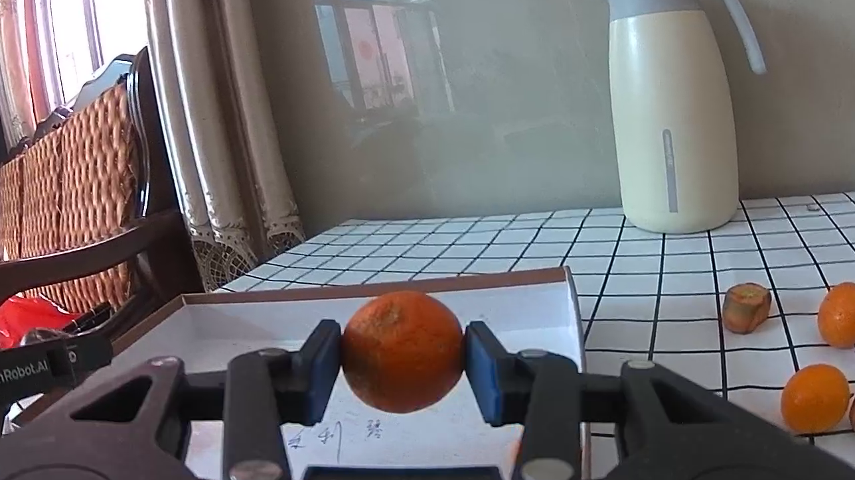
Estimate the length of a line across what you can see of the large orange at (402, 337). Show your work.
Actual span ≈ 3.3 cm
Edges: (402, 291), (402, 412)
Span in the image = 412 - 291 = 121 px
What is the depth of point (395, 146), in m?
0.705
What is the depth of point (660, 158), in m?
0.412
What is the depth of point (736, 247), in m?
0.363
